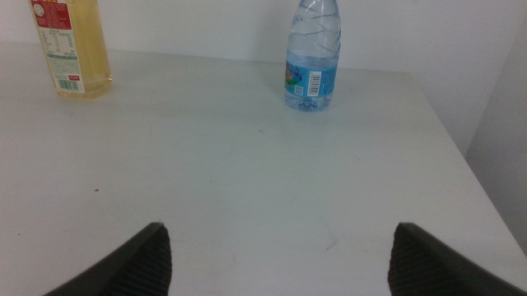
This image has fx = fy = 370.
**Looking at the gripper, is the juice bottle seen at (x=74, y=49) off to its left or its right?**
left

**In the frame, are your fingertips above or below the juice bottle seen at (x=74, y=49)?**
below

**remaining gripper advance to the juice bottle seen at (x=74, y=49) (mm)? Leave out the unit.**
349

